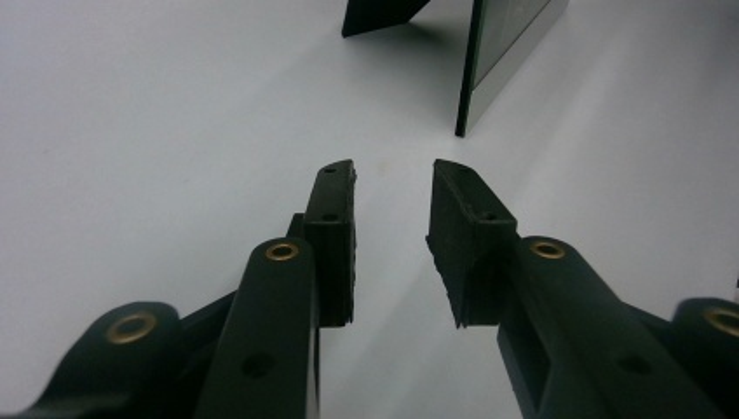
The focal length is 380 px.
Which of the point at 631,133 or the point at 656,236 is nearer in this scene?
the point at 656,236

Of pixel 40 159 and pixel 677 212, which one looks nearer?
pixel 40 159

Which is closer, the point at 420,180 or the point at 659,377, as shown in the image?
the point at 659,377

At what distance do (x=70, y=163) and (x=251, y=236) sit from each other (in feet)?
0.285

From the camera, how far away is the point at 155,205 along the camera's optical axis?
15.9cm

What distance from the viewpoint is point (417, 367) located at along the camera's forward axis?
142 mm

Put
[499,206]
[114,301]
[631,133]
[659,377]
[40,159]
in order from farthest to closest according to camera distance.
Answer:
[631,133] → [40,159] → [114,301] → [499,206] → [659,377]

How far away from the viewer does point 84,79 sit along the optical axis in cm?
18.5

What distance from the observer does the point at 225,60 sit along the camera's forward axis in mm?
204

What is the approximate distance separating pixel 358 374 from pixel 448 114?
0.138m

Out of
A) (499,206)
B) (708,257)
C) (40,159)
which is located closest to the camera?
(499,206)

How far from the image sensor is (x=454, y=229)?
0.291ft

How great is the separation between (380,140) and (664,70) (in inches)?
8.21

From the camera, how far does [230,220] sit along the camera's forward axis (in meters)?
0.160

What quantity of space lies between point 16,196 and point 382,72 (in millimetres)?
178

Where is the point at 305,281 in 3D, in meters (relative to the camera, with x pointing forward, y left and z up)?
(0.066, 0.011, -0.013)

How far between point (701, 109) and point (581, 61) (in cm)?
7.9

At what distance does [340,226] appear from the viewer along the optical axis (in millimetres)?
79

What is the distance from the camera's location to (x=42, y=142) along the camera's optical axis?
0.166 m

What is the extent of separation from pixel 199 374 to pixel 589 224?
182 millimetres

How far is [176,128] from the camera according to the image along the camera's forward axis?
0.179 metres

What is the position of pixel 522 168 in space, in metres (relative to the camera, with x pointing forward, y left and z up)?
(0.194, -0.078, 0.021)

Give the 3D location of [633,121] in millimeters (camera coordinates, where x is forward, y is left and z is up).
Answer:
(223, -156, 52)
